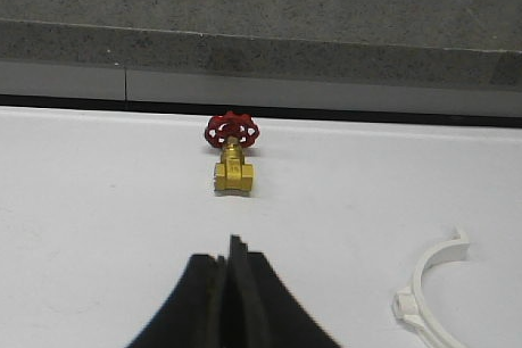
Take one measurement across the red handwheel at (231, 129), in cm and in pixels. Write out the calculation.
True size ≈ 5.0 cm
Edge pixels: (206, 129), (258, 129)
Size in pixels = 258 - 206 = 52 px
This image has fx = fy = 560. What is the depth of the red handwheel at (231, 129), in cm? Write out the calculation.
Distance from the camera = focal length · true size / size in pixels = 560 · 5.0 / 52 = 53.8 cm
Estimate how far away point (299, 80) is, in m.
0.584
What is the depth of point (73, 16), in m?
0.533
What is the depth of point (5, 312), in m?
0.390
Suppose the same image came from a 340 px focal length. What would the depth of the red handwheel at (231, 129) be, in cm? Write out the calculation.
Distance from the camera = focal length · true size / size in pixels = 340 · 5.0 / 52 = 32.7 cm
